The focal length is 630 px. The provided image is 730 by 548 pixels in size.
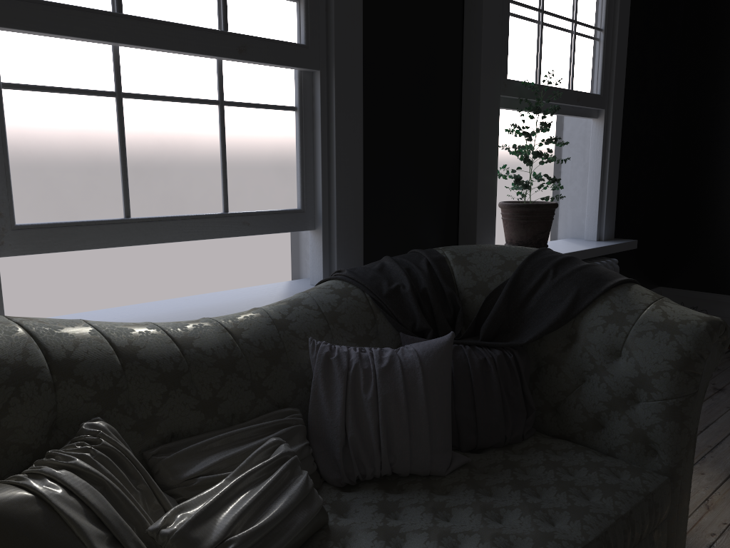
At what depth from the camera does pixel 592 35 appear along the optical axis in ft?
14.8

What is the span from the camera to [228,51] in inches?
98.8

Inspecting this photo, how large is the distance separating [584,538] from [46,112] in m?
2.19

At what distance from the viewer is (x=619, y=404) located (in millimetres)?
2313

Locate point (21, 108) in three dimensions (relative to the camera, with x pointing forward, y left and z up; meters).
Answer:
(2.10, 1.14, 0.59)

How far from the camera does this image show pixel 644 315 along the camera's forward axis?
233 centimetres

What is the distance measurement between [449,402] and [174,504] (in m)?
0.96

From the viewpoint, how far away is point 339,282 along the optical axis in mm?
2533

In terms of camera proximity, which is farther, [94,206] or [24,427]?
[94,206]

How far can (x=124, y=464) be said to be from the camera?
157 centimetres

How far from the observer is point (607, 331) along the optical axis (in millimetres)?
2363

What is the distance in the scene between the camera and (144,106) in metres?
2.38

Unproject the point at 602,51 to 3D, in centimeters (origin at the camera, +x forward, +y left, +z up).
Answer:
(461, -173, 171)

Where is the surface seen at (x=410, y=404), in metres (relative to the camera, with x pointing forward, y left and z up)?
(2.09, -0.15, -0.39)

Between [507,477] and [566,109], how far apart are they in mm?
3148

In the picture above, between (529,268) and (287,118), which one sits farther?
(287,118)

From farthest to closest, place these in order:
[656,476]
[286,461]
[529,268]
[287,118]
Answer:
[287,118], [529,268], [656,476], [286,461]

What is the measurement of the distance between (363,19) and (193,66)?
1019 millimetres

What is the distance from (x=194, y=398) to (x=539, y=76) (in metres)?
3.21

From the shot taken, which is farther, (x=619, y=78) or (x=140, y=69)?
(x=619, y=78)

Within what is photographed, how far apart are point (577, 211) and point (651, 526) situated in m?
3.41

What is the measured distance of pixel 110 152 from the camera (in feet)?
7.61

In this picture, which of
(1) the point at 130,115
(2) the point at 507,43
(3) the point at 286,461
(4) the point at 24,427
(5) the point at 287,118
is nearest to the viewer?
(4) the point at 24,427
